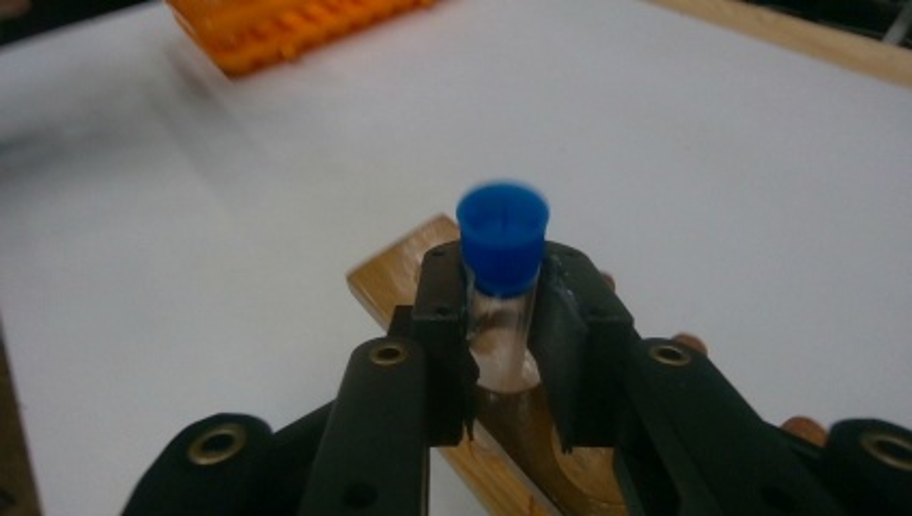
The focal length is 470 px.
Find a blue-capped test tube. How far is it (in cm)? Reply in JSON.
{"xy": [502, 211], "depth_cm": 8.0}
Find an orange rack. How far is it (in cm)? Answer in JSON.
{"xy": [252, 35], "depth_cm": 35.5}
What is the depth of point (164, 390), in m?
0.202
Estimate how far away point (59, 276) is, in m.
0.248
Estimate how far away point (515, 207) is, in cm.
8.0
